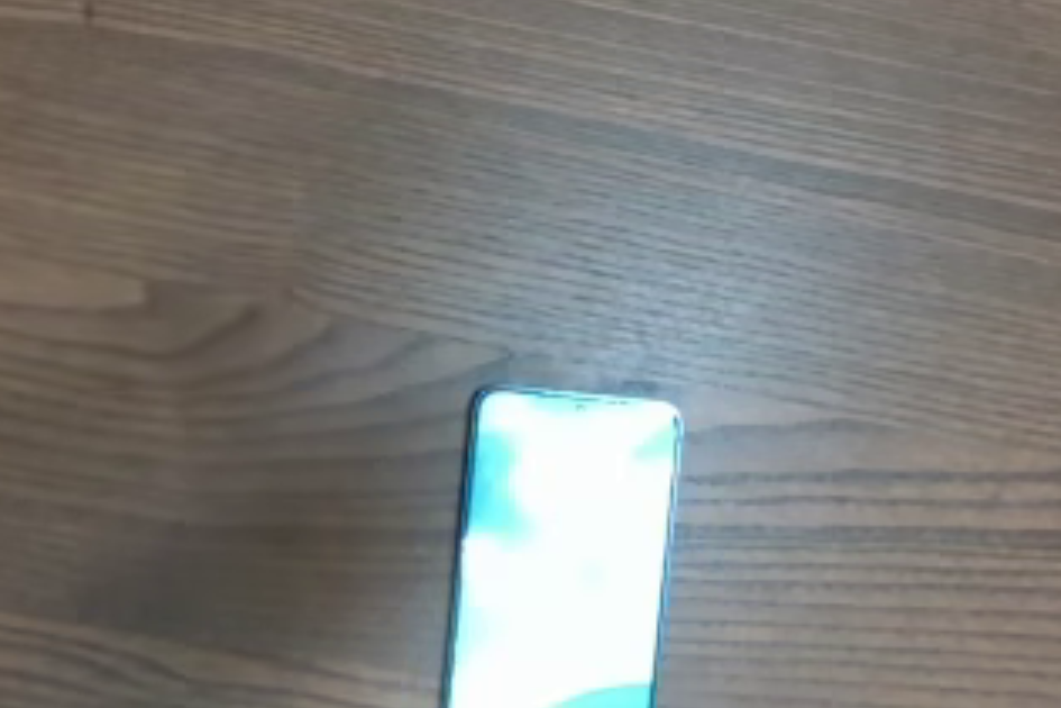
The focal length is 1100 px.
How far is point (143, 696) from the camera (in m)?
0.383
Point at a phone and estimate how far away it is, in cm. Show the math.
Pixel: (570, 466)
Edge pixels: (452, 605), (660, 626)
Apparent size = √((660 - 452)² + (626 - 605)²) = 209 px
Physical size ≈ 7.5 cm
Depth = focal length × physical size / apparent size = 1100 × 7.5 / 209 = 39.5 cm
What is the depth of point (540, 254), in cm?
40.4
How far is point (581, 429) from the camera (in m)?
0.393
